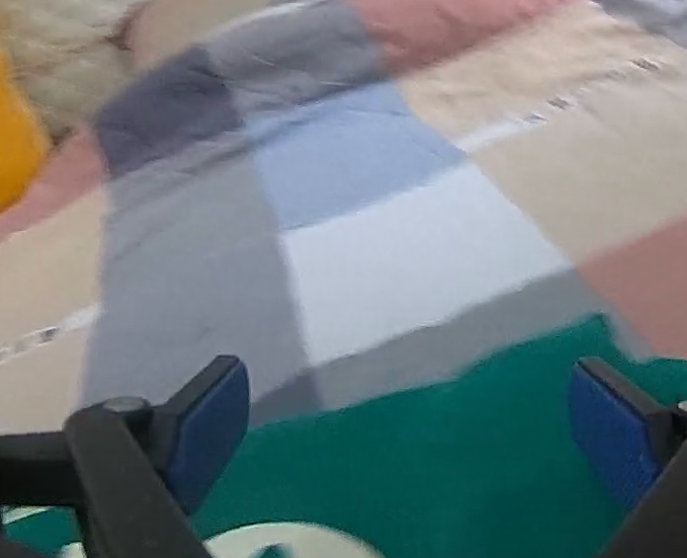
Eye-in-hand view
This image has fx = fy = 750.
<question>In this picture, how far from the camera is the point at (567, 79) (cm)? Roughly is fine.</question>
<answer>Looks like 65 cm.</answer>
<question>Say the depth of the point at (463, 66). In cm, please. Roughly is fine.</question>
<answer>Its depth is about 75 cm.</answer>
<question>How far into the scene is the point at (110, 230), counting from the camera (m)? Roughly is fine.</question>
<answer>The camera is 0.71 m from the point at (110, 230).</answer>
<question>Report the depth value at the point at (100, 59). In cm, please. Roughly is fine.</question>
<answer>Its depth is about 110 cm.</answer>
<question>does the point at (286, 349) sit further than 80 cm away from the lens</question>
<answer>No</answer>
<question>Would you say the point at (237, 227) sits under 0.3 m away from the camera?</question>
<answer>No</answer>
